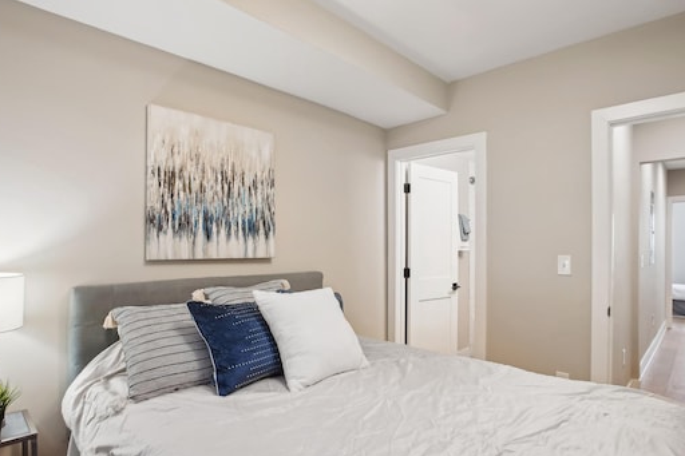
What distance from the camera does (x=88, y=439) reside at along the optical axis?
1.36m

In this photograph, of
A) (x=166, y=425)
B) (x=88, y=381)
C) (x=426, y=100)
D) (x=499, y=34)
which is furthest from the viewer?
(x=426, y=100)

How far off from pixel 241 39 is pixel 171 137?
618 mm

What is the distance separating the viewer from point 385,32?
243cm

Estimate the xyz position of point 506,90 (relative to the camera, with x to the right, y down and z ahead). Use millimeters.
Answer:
(1151, -965, 2857)

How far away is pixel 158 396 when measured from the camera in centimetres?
152

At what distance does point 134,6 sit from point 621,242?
354cm

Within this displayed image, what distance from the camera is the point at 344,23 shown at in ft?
7.53

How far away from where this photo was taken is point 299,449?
1110mm

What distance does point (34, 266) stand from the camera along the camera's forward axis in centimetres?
173

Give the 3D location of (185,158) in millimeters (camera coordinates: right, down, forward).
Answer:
(-853, -375, 2200)

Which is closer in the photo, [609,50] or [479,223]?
[609,50]

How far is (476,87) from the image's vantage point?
9.86ft

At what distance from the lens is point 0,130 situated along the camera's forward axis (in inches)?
65.8

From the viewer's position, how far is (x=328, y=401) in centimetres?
147

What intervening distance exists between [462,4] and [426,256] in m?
2.09

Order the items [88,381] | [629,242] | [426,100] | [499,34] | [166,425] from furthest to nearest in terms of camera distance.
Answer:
1. [629,242]
2. [426,100]
3. [499,34]
4. [88,381]
5. [166,425]

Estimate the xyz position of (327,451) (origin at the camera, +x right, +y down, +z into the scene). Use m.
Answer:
(-0.04, 0.63, 1.11)

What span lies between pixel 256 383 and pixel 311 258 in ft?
4.30

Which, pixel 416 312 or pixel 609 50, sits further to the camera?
pixel 416 312

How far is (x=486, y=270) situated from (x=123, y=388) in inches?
92.8

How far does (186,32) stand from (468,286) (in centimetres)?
366

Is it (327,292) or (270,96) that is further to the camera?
(270,96)
